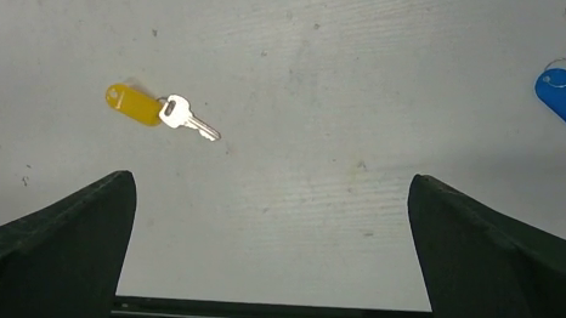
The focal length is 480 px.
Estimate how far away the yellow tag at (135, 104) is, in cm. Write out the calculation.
True size ≈ 4.7 cm
Endpoints: (107, 90), (159, 116)
Apparent size = √((159 − 107)² + (116 − 90)²) = 58 px
Distance = focal length × true size / apparent size = 480 × 4.7 / 58 = 38.9 cm
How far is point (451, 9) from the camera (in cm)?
30.1
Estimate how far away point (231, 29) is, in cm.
35.3
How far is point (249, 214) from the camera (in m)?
0.37
